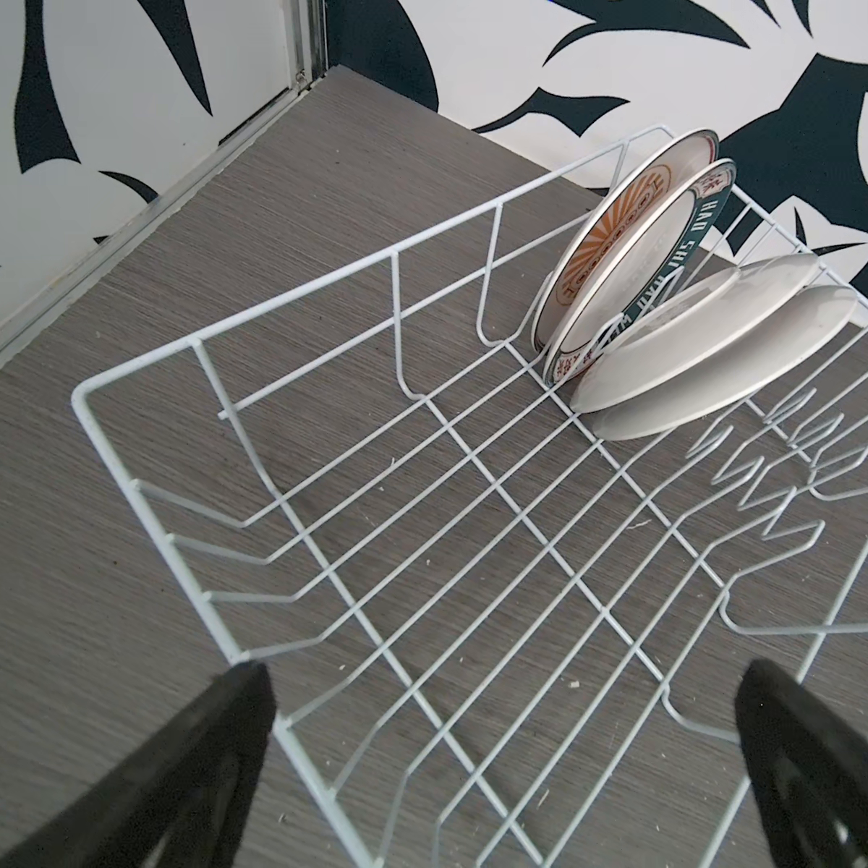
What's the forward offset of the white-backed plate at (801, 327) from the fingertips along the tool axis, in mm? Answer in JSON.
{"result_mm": 195}

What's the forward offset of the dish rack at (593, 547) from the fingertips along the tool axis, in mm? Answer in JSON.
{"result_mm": 205}

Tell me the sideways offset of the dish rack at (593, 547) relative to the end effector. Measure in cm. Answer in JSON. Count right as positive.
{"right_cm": 7.1}

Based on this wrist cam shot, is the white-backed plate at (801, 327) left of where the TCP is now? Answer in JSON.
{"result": false}

